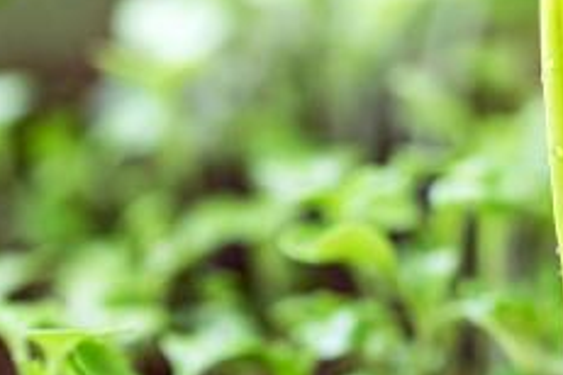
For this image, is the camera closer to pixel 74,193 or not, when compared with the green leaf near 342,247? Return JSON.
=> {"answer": false}
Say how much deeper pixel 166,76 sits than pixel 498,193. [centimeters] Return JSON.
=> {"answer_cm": 4.5}
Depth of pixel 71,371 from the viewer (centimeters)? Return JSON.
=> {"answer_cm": 18.9}
